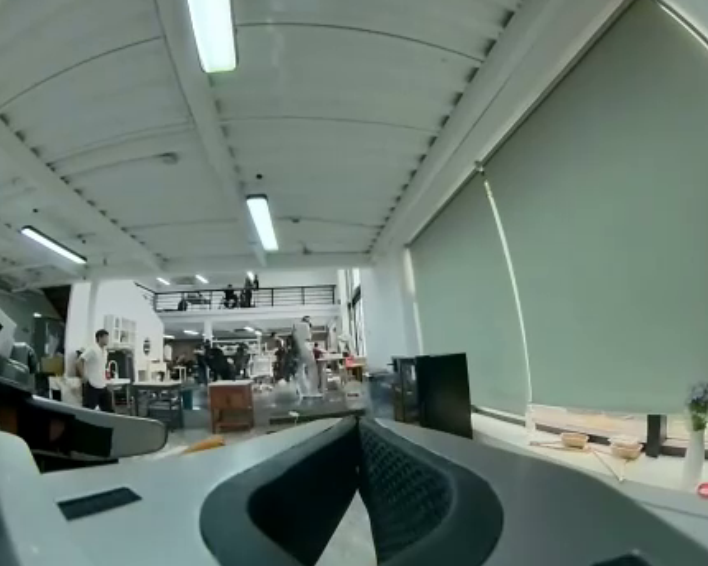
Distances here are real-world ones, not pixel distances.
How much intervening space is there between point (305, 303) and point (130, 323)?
4470 millimetres

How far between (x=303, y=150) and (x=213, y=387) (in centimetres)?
338.8

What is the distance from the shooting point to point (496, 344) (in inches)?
70.48

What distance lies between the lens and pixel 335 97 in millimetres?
1586

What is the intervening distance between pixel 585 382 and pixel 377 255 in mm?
3520

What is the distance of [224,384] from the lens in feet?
10.882

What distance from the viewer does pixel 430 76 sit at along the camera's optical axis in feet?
4.701

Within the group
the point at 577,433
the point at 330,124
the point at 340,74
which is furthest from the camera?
the point at 330,124

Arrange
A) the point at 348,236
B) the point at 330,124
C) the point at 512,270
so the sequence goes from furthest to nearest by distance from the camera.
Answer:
the point at 348,236, the point at 330,124, the point at 512,270

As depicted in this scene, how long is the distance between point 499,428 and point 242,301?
19.834 ft

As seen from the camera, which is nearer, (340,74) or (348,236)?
(340,74)

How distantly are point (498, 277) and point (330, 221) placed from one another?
7.434 feet

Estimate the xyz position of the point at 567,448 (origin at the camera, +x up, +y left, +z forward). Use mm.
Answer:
(-944, -1235, 980)

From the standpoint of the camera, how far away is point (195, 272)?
3.879 metres

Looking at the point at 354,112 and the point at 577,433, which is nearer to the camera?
the point at 577,433

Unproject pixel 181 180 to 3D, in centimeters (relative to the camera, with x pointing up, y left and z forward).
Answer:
(104.0, 170.8, 212.4)

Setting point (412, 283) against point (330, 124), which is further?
point (412, 283)

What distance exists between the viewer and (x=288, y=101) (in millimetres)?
1565

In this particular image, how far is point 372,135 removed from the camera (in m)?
1.979

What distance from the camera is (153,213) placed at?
251.1 cm

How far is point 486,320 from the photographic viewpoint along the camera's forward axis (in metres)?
1.927

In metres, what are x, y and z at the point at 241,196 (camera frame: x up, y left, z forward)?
(0.915, 1.181, 2.437)

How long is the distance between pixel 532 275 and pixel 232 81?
238.4cm
